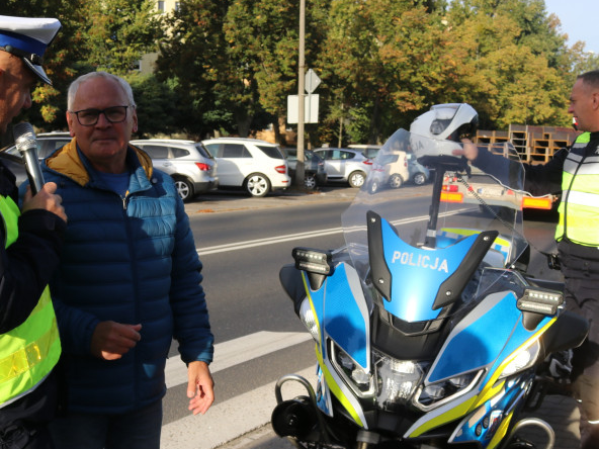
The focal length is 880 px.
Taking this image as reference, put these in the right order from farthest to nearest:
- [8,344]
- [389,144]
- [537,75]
[537,75] → [389,144] → [8,344]

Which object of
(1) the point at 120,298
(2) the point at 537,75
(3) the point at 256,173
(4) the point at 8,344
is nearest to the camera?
(4) the point at 8,344

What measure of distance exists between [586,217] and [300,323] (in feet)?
14.8

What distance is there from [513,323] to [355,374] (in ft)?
1.94

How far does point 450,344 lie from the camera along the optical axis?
298 centimetres

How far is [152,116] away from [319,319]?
38.4 metres

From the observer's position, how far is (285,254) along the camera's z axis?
511 inches

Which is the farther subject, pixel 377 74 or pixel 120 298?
pixel 377 74

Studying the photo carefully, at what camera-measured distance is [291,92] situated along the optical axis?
36596 millimetres

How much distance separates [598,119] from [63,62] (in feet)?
73.3

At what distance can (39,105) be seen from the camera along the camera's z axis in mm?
26605

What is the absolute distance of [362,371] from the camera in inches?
119

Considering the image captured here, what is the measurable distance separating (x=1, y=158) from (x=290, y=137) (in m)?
51.1

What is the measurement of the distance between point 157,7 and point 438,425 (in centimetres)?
4601

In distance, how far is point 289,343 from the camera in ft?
24.6

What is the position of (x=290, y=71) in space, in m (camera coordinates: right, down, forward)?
(-0.35, -6.22, 35.95)

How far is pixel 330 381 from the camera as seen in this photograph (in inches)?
122

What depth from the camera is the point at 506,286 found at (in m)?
3.30

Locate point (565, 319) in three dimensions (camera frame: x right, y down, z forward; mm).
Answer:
(989, 352, 3287)

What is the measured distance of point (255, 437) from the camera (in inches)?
198

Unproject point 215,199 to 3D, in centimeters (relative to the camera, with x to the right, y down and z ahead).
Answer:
(-239, -70, 2506)

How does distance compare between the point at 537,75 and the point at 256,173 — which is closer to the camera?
the point at 256,173

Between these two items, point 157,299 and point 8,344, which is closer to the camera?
point 8,344
